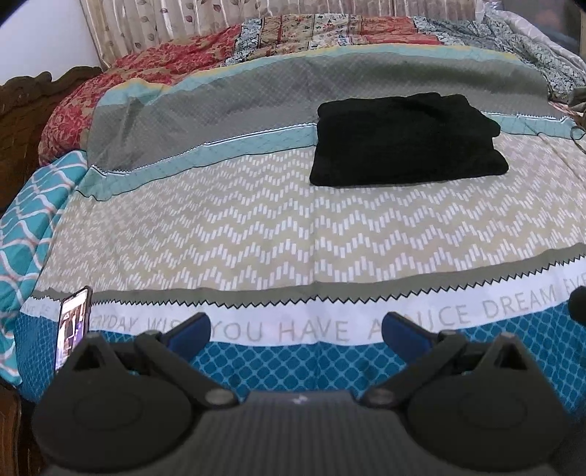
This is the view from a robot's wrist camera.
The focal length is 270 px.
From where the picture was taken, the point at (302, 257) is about 270mm away.
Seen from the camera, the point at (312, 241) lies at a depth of 281mm.
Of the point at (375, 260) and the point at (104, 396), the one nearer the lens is the point at (104, 396).
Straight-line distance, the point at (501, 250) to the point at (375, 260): 133mm.
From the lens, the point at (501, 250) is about 215mm away.
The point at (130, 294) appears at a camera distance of 277mm.
